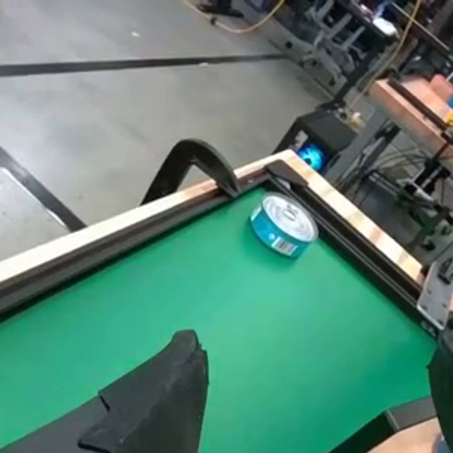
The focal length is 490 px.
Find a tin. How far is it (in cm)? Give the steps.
Location: (280, 225)
Opposite edges: (259, 205), (306, 245)
Apparent size = sqrt((306 - 259)^2 + (245 - 205)^2) = 62 px
Physical size ≈ 7.8 cm
Distance = focal length * physical size / apparent size = 490 * 7.8 / 62 = 61.6 cm
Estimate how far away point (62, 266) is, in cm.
39.1
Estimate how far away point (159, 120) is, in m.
2.422
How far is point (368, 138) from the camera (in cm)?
201.1
